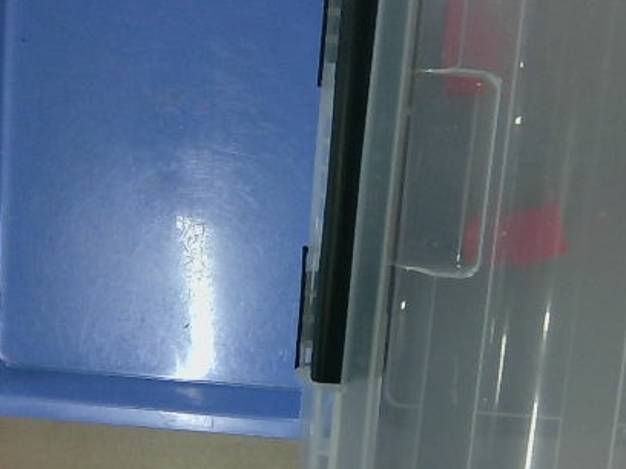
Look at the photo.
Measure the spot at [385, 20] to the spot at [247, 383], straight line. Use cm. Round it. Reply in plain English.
A string stretched from the spot at [385, 20] to the spot at [247, 383] would measure 28 centimetres.
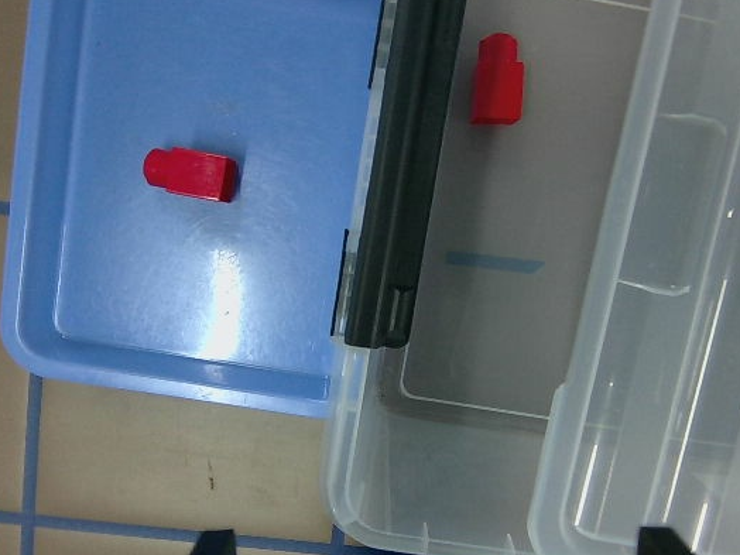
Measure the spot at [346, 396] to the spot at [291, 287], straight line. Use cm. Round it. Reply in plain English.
A string stretched from the spot at [346, 396] to the spot at [291, 287] would measure 18 centimetres.
